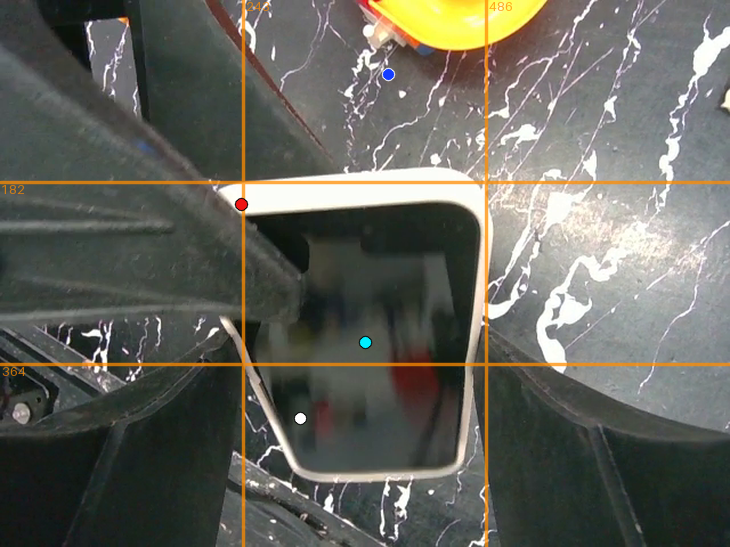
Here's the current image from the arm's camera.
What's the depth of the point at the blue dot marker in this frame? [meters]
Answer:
0.291 m
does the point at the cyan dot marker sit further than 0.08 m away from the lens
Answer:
Yep
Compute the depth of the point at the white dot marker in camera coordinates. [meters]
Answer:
0.159 m
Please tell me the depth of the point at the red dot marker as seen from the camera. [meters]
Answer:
0.105 m
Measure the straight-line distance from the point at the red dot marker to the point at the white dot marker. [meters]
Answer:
0.086 m
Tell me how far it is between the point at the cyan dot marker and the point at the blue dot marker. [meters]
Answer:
0.220 m
